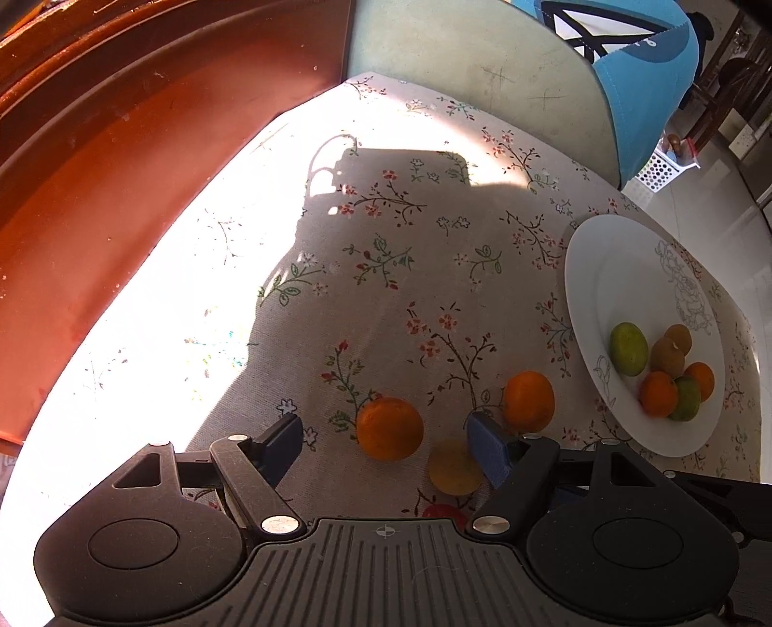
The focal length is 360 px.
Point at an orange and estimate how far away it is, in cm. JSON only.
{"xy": [390, 427], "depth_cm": 15.6}
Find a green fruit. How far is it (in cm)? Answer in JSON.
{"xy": [628, 351], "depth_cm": 19.5}
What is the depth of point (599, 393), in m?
0.21
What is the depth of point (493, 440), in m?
0.12
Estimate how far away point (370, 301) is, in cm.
20.7
